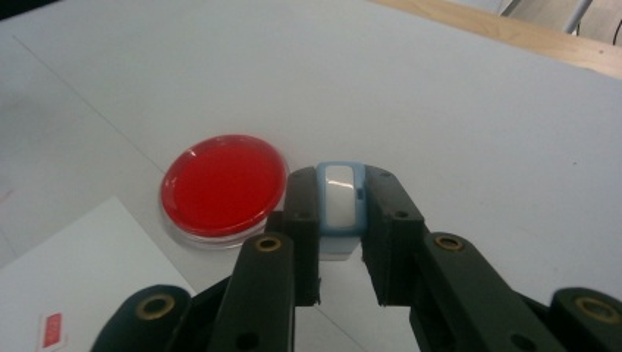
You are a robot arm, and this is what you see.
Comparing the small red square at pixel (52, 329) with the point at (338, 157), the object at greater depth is the point at (338, 157).
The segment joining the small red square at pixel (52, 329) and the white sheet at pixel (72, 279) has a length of 2.5 centimeters.
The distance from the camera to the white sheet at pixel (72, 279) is 17.5 centimeters.
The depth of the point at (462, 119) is 23.8 centimeters.
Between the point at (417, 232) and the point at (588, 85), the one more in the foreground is the point at (417, 232).
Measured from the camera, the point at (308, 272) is 7.7 centimeters away.
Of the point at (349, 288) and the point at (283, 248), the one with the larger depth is the point at (349, 288).
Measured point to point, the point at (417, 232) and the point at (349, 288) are 10.2 centimeters apart.
